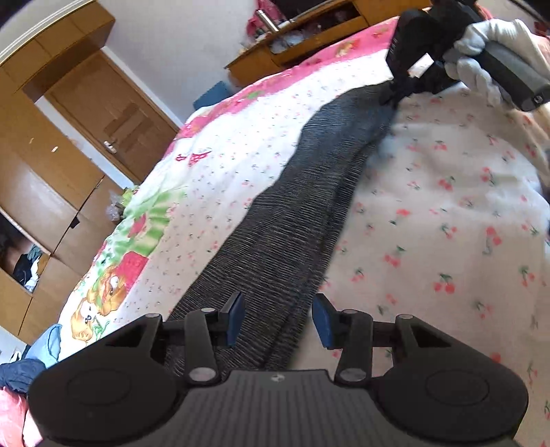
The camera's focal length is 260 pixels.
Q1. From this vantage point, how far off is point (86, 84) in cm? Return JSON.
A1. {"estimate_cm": 189}

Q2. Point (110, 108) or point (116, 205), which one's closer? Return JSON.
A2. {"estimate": "point (116, 205)"}

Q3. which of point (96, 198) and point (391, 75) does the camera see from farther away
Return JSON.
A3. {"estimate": "point (96, 198)"}

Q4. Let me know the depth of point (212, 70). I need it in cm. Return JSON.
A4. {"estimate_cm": 200}

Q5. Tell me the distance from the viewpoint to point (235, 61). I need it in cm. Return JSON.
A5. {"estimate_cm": 139}

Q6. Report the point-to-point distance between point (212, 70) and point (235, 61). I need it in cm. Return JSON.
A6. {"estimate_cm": 82}

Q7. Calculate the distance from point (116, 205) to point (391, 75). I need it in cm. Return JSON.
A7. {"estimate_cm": 206}

